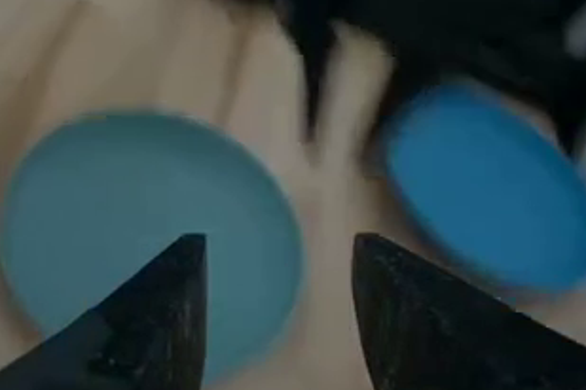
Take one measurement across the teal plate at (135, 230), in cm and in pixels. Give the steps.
Real size ≈ 18.9 cm
Opposite edges: (4, 193), (301, 281)
Size in the image = √((301 − 4)² + (281 − 193)²) = 310 px
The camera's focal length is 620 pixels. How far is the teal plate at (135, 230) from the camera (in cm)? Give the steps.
Depth = focal length × real size ÷ size in the image = 620 × 18.9 ÷ 310 = 37.8 cm
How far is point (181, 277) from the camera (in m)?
0.085
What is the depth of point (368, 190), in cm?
47.9
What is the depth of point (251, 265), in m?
0.395
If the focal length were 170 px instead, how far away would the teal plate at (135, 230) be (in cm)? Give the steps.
Depth = focal length × real size ÷ size in the image = 170 × 18.9 ÷ 310 = 10.4 cm
